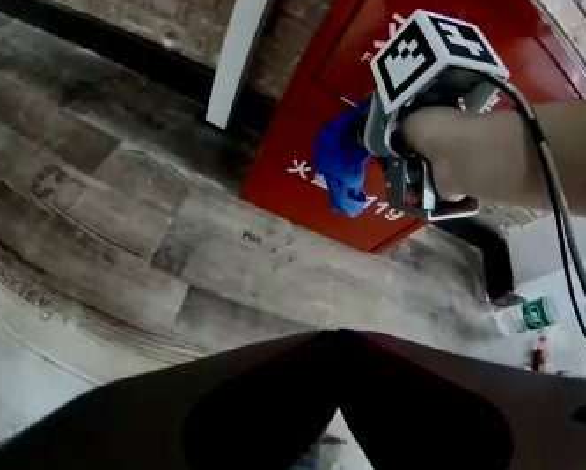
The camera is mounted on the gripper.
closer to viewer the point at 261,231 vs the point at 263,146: The point at 263,146.
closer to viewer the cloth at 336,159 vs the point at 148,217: The cloth at 336,159.
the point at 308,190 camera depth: 48.1 centimetres.
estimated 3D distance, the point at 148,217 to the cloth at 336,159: 36.9 centimetres.
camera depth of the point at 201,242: 50.2 centimetres.
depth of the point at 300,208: 53.5 centimetres.
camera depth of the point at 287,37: 45.0 centimetres.
